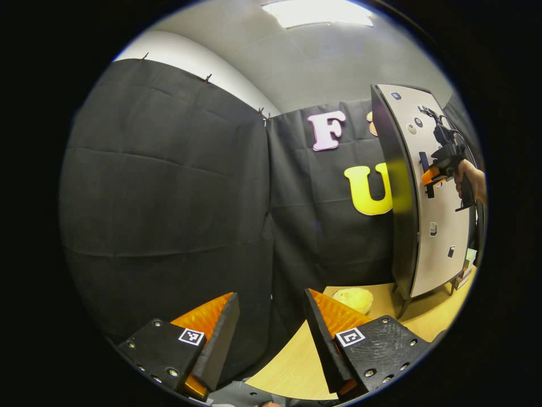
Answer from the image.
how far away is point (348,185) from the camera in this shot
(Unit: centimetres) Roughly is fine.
103
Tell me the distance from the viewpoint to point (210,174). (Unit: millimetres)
1012
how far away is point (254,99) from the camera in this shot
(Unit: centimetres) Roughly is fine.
240
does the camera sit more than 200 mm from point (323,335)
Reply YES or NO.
NO
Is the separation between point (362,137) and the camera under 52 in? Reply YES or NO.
YES
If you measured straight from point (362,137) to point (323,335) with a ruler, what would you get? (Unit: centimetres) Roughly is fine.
128
